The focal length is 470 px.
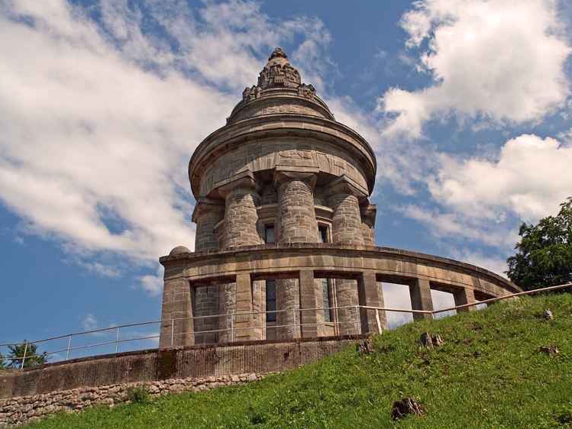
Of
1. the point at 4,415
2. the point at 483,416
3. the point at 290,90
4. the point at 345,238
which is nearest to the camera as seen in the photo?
the point at 483,416

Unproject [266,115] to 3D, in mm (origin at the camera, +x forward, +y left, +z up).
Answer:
(20841, 851, 4414)

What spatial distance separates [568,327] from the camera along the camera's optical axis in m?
9.59

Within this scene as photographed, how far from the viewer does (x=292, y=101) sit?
24.4 meters

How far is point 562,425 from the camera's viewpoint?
5.96 metres

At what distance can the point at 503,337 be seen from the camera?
9665 millimetres

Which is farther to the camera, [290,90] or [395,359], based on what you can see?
[290,90]

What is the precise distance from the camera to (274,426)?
778 centimetres

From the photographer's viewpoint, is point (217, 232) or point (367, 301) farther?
point (217, 232)

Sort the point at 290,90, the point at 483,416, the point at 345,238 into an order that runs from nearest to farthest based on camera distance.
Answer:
the point at 483,416
the point at 345,238
the point at 290,90

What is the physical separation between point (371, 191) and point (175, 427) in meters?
17.8

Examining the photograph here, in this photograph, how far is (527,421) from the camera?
621 cm

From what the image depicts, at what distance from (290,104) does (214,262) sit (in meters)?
12.8

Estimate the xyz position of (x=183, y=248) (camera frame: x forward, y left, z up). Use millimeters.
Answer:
(17257, 3757, -1246)

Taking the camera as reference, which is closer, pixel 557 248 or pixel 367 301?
pixel 367 301

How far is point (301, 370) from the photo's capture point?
34.5ft

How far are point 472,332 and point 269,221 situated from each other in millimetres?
11356

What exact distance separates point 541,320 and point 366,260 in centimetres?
528

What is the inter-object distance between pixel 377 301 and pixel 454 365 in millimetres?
5097

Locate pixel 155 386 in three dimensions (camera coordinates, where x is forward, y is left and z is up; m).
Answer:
(11.20, 3.11, -4.10)

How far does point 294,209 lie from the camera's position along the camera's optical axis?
1876 centimetres

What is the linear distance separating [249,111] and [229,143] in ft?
14.6

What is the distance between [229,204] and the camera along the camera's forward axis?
780 inches
